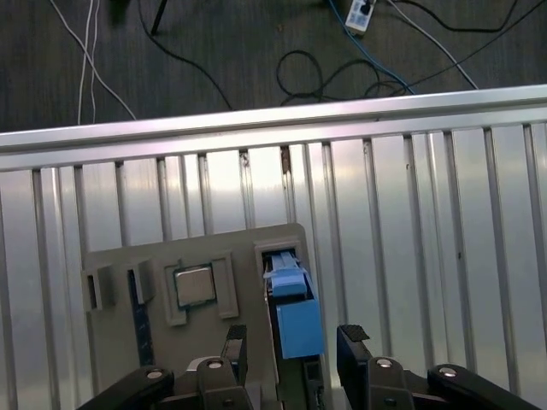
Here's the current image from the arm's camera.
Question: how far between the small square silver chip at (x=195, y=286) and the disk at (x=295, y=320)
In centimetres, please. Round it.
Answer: My estimate is 16 cm.

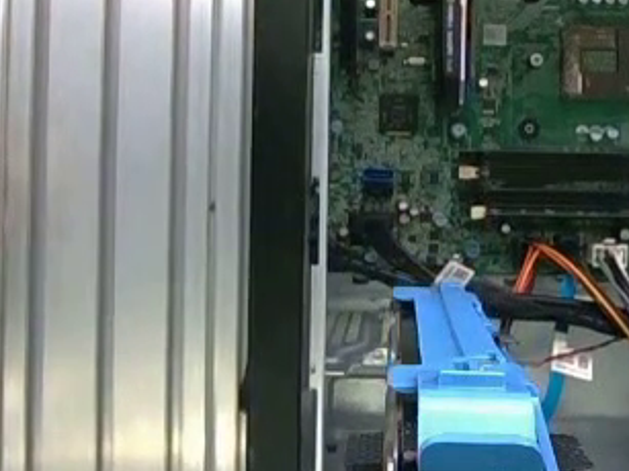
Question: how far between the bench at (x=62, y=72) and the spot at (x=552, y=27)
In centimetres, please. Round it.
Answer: My estimate is 28 cm.

